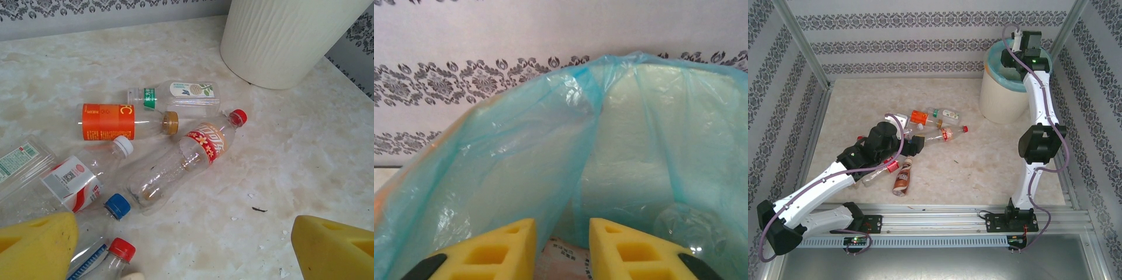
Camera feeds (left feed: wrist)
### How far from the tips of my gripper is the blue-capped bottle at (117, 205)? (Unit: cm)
I'd put it at 22.4 cm.

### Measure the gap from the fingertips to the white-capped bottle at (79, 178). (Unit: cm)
I estimate 23.0 cm.

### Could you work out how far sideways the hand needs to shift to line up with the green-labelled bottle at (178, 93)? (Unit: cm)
1.1 cm to the left or so.

